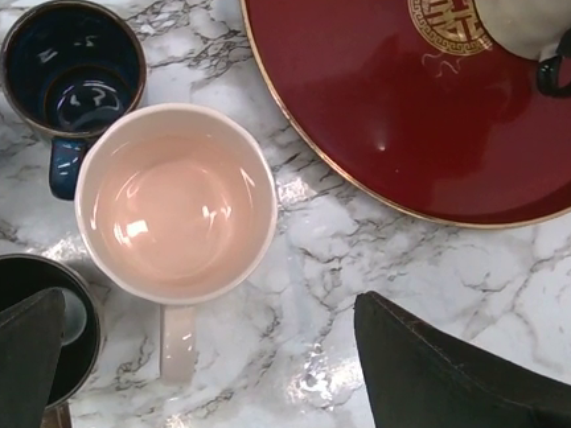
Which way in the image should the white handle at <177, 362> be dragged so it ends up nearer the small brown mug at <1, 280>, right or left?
Left
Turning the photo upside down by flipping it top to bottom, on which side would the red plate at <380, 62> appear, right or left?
Right
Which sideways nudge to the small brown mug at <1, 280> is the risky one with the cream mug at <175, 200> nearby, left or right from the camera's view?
Right
